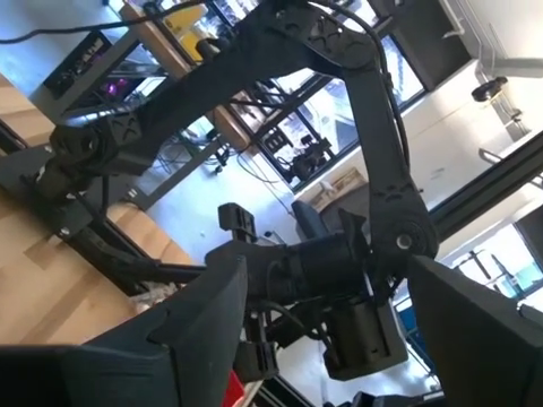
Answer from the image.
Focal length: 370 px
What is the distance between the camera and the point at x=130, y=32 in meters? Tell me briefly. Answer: About 1.60 metres.
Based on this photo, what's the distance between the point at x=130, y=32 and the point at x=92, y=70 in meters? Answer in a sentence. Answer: I'd say 0.24 metres.
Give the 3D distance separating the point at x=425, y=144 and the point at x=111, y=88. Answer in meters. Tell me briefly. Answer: Looks like 3.55 metres.
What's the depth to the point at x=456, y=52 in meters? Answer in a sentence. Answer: It's 4.35 metres away.
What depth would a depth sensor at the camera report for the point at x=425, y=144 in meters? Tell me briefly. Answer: About 4.34 metres from the camera.
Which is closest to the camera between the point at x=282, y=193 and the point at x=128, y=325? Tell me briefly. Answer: The point at x=128, y=325, I think.
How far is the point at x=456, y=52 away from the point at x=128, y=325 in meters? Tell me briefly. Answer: Estimated: 5.22 metres.
